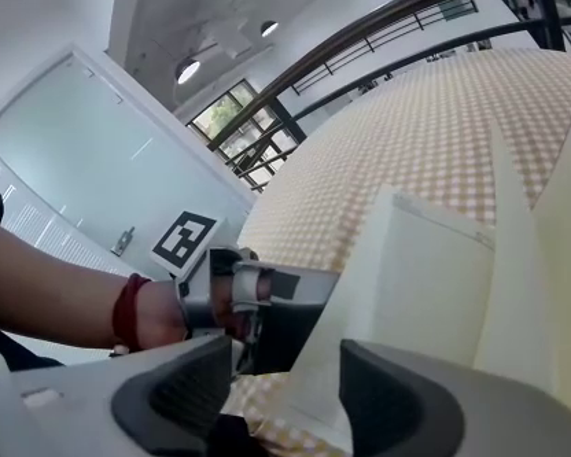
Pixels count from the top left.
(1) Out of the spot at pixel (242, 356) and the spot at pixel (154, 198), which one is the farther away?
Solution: The spot at pixel (154, 198).
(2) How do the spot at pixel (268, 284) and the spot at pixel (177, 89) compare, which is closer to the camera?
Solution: The spot at pixel (268, 284).
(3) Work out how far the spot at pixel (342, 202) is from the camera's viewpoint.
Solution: 1.2 ft.
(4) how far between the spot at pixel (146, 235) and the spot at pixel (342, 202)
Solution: 5.0 ft.
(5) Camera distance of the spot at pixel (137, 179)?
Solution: 4.4 ft.
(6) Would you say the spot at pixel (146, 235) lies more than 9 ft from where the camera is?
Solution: No.
